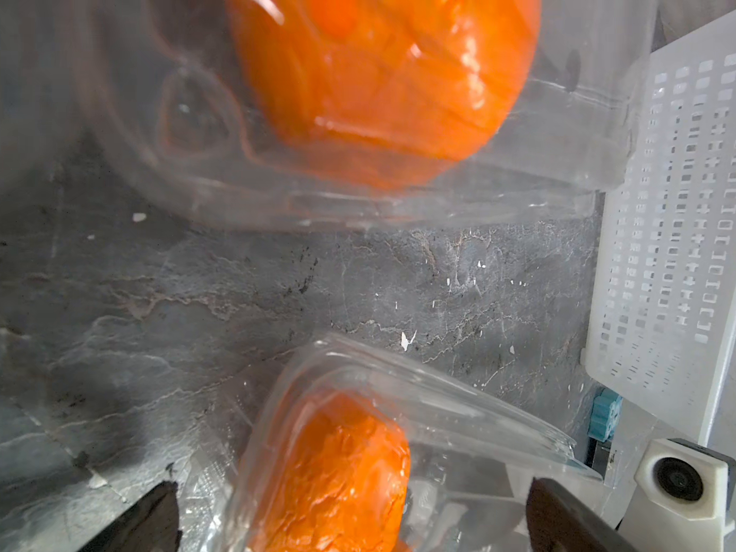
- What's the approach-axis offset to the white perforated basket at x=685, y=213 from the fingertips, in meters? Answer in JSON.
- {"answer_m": 0.217}
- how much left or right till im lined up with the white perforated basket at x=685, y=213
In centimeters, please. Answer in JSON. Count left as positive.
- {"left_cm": -25.8}
